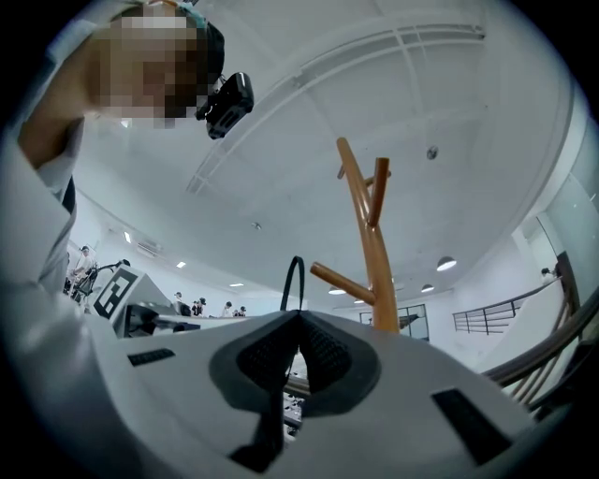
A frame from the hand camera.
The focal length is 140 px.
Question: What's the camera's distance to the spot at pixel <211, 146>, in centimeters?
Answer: about 181.4 centimeters

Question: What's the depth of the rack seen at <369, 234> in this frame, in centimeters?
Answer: about 19.6 centimeters

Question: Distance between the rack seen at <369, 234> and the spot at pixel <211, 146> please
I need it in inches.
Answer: about 106.5 inches

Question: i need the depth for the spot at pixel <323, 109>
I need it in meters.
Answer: about 1.580 meters

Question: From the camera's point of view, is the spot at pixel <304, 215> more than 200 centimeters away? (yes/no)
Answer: yes

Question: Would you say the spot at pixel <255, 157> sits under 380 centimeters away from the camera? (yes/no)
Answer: yes

